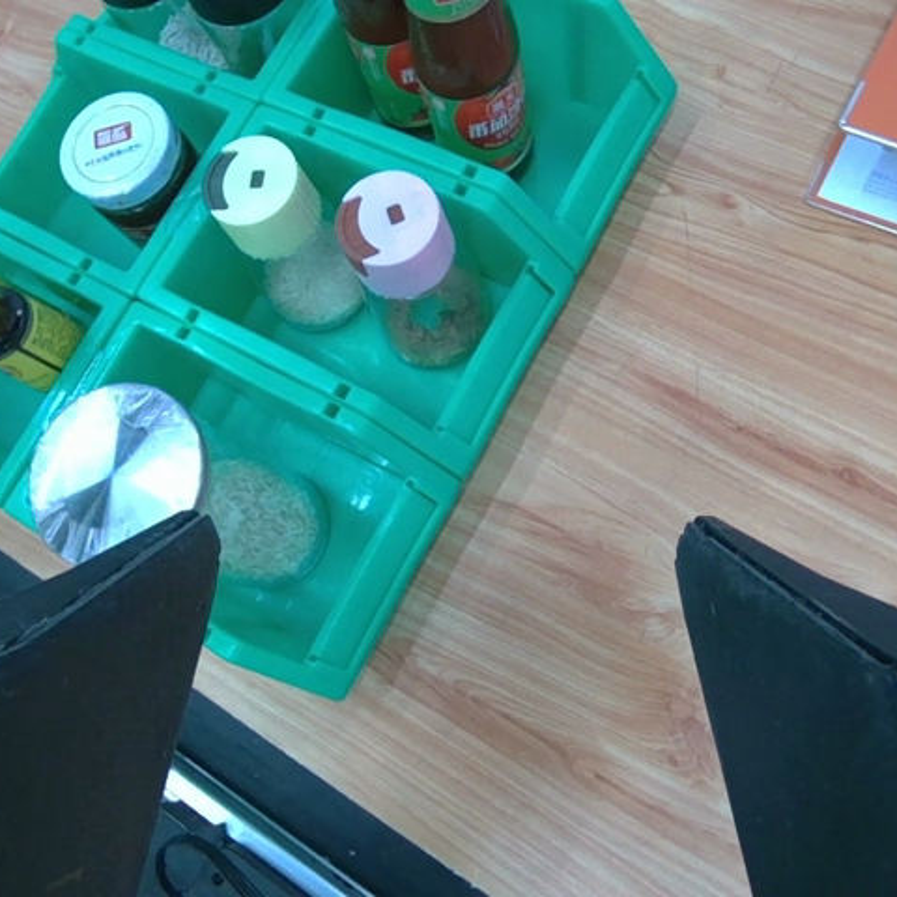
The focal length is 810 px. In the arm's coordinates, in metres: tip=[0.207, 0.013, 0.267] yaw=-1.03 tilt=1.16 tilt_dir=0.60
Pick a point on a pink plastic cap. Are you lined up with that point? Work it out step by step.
Pink plastic cap: pixel (395, 238)
Going straight down, the gripper lands at: (528, 618)
Gap right in the picture ≈ -0.044 m
Gap up in the picture ≈ 0.154 m
Picture right, in the arm's axes = (cos(yaw), sin(yaw)) = (cos(-1.03), sin(-1.03)) = (0.515, -0.857)
Picture up, in the arm's axes = (-sin(yaw), cos(yaw)) = (0.857, 0.515)
Move = gap right × picture right + gap up × picture up = -0.044 × (0.515, -0.857) + 0.154 × (0.857, 0.515) = (0.109, 0.117) m
Target = tip + move = (0.207, 0.013) + (0.109, 0.117) = (0.316, 0.130) m
Length of the move = √(0.109² + 0.117²) = 0.160 m
Lined up (within 0.02 m)? 0.160 ≥ 0.02, so no
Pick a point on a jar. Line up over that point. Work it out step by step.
Jar: pixel (129, 157)
Going straight down, the gripper lands at: (528, 618)
Gap right in the picture ≈ -0.183 m
Gap up in the picture ≈ 0.220 m
Picture right, in the arm's axes = (cos(yaw), sin(yaw)) = (cos(-1.03), sin(-1.03)) = (0.515, -0.857)
Picture up, in the arm's axes = (-sin(yaw), cos(yaw)) = (0.857, 0.515)
Move = gap right × picture right + gap up × picture up = -0.183 × (0.515, -0.857) + 0.220 × (0.857, 0.515) = (0.094, 0.270) m
Target = tip + move = (0.207, 0.013) + (0.094, 0.270) = (0.301, 0.283) m
Length of the move = √(0.094² + 0.270²) = 0.286 m
Lined up to begin with (within 0.02 m)? 0.286 ≥ 0.02, so no
